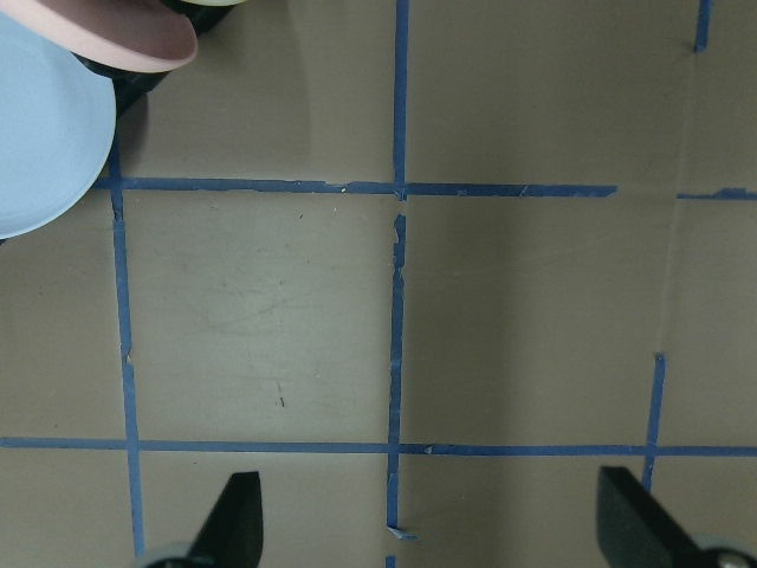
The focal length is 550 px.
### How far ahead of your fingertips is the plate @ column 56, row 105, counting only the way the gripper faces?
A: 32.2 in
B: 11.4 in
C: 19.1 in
B

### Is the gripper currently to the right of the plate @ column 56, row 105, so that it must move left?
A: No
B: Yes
B

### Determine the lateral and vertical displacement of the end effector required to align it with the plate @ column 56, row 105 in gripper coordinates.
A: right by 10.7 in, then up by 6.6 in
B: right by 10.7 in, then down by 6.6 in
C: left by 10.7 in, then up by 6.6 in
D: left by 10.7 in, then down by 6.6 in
C

